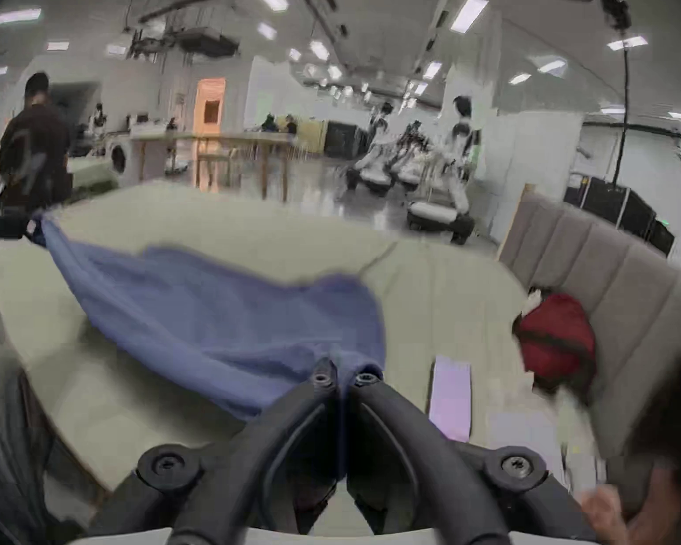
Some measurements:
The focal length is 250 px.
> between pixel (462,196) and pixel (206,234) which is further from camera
pixel (462,196)
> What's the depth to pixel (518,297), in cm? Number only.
67.8
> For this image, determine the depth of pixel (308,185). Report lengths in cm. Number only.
380.8
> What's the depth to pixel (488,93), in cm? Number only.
242.7
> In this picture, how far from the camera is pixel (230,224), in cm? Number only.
81.6
